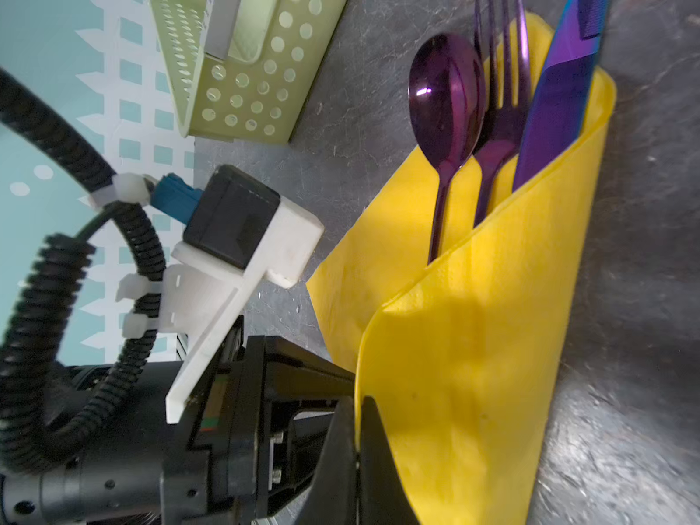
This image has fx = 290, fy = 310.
Camera-to-dark fork at (x=506, y=124) range?
A: 3.4 inches
B: 4.8 inches
B

I need the actual distance from the point at (x=339, y=89) to the flat violet-blue knife at (x=559, y=104), not the on-screen one.
A: 5.8 inches
B: 12.7 inches
A

In terms of depth, which comes first from the camera: the point at (x=432, y=245) or the point at (x=193, y=292)?
A: the point at (x=193, y=292)
B: the point at (x=432, y=245)
A

Compute the depth of the flat violet-blue knife at (x=559, y=104) in camera coordinates.
A: 4.2 inches
B: 2.8 inches
A

Range to the glossy purple spoon at (x=446, y=99)?
A: 4.9 inches
B: 2.7 inches
C: 1.5 inches
D: 9.1 inches
A

